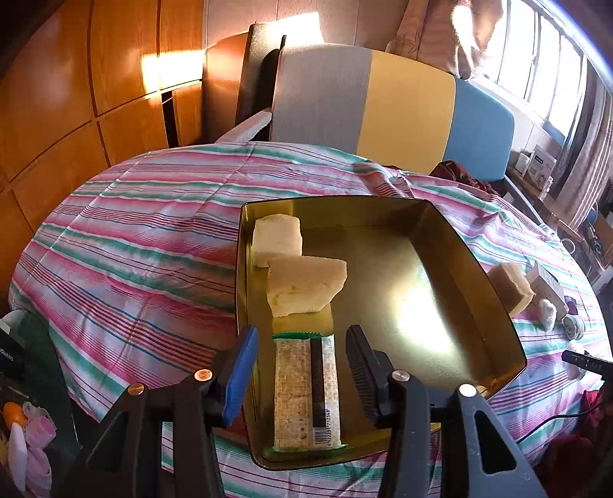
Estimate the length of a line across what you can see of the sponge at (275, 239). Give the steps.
Real span ≈ 5.5 cm
Endpoints: (252, 243), (301, 236)
Apparent span = √((301 − 252)² + (243 − 236)²) = 49 px
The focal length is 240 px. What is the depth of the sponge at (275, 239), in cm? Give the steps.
Depth = focal length × real span / apparent span = 240 × 5.5 / 49 = 26.9 cm
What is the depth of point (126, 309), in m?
0.218
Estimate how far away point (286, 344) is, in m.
0.187
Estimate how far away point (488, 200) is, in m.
0.427
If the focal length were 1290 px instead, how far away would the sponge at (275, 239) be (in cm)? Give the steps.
Depth = focal length × real span / apparent span = 1290 × 5.5 / 49 = 144.8 cm
